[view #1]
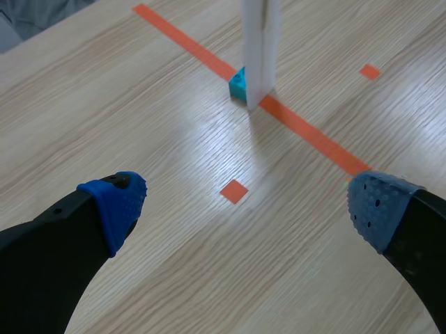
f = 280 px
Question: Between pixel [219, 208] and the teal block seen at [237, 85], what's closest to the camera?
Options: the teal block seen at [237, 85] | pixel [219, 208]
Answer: pixel [219, 208]

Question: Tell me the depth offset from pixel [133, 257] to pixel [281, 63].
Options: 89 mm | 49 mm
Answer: 89 mm

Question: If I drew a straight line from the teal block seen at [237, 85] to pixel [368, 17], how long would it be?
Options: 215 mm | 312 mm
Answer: 215 mm

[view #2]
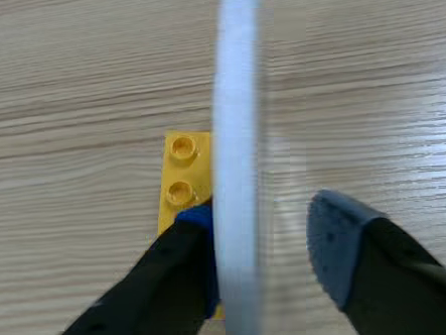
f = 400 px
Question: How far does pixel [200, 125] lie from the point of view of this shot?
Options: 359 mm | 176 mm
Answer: 176 mm

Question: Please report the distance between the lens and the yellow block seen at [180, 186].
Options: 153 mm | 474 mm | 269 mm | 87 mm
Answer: 153 mm

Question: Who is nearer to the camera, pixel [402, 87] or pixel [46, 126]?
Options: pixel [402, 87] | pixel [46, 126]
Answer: pixel [402, 87]

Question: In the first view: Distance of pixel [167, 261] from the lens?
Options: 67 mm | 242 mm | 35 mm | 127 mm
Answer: 242 mm

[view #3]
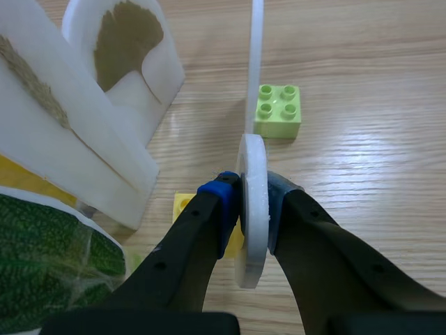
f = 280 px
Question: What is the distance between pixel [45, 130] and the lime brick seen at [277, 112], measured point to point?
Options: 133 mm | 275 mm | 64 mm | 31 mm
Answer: 133 mm

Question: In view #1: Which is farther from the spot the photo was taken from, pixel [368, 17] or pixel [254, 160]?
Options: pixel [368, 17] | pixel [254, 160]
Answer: pixel [368, 17]

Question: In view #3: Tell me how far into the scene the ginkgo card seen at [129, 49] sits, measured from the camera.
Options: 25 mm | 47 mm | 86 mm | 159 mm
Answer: 159 mm

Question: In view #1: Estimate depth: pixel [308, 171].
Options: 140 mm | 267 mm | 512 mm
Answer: 267 mm

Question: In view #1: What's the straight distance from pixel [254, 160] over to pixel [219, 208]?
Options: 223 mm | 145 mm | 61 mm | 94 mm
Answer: 61 mm

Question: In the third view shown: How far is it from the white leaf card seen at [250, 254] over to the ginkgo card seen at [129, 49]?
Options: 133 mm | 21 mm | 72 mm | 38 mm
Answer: 133 mm

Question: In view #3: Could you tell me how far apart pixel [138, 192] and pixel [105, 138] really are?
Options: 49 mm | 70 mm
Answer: 49 mm

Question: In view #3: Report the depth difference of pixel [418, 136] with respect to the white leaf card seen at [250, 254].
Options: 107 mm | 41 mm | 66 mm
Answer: 66 mm

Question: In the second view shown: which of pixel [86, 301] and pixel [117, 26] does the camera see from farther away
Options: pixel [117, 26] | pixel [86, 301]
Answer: pixel [117, 26]

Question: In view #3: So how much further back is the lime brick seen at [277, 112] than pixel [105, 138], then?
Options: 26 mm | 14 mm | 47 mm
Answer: 47 mm

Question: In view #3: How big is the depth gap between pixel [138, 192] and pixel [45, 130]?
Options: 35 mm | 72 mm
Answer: 72 mm

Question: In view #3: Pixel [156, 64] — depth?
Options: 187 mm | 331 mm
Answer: 187 mm

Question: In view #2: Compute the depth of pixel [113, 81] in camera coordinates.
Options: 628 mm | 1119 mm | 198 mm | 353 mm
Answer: 198 mm

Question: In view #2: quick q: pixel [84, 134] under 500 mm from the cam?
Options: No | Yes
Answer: Yes

